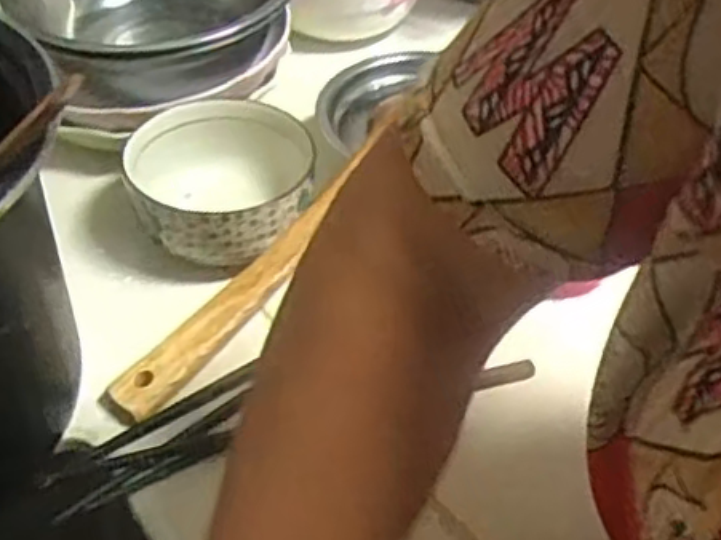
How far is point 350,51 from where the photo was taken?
0.691 m

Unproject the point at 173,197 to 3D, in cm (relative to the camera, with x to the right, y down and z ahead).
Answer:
(-11.2, -4.3, 54.0)

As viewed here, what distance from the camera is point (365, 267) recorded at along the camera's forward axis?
280 millimetres

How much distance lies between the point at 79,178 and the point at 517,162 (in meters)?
0.381

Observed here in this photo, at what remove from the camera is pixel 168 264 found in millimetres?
527

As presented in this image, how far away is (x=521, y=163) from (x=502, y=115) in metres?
0.013

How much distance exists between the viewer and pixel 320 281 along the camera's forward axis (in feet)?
0.964

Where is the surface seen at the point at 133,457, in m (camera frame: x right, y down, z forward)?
(-0.104, 0.086, 0.411)

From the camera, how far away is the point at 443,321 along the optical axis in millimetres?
281

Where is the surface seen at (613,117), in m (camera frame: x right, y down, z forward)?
(0.059, -0.036, 0.224)

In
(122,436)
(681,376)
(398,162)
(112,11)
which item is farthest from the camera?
(112,11)

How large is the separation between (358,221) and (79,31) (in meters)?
0.418

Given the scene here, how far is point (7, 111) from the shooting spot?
406 millimetres

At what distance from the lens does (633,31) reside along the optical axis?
0.213 metres

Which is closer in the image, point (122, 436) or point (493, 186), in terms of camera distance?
point (493, 186)

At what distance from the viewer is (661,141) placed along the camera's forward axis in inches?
8.81

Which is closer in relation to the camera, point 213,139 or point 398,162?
point 398,162

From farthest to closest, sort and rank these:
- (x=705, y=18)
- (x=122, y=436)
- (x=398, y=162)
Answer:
(x=122, y=436), (x=398, y=162), (x=705, y=18)

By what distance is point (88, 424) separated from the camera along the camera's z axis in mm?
435

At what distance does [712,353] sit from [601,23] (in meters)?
0.080

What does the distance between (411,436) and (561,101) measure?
114mm

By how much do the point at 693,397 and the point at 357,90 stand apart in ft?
1.290

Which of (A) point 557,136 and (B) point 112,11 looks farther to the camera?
(B) point 112,11
